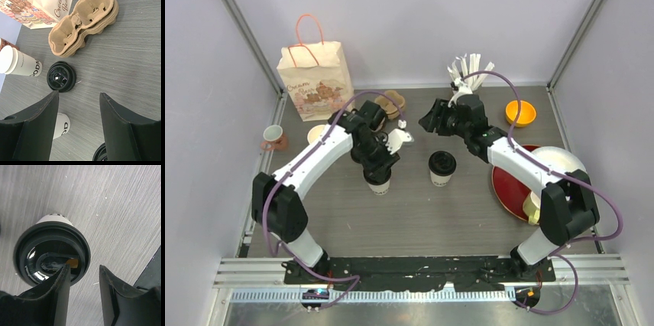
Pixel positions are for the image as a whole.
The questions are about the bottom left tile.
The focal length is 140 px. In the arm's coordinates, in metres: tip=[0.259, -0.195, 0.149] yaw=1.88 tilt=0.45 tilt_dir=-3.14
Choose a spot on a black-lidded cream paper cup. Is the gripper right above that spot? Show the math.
Black-lidded cream paper cup: pixel (50, 249)
Going straight down, the gripper lands at: (83, 260)
Gap right in the image: about -0.035 m
Gap up in the image: about 0.014 m
Image right, in the arm's axes = (cos(yaw), sin(yaw)) = (cos(1.88), sin(1.88)) = (-0.304, 0.953)
Image up, in the arm's axes = (-sin(yaw), cos(yaw)) = (-0.953, -0.304)
Move = gap right * image right + gap up * image up = -0.035 * (-0.304, 0.953) + 0.014 * (-0.953, -0.304) = (-0.003, -0.038) m
New position = tip + move = (0.259, -0.195) + (-0.003, -0.038) = (0.256, -0.233) m
Distance to move = sqrt((-0.003)^2 + (-0.038)^2) = 0.038 m
Lined up (within 0.02 m)? 0.038 >= 0.02, so no
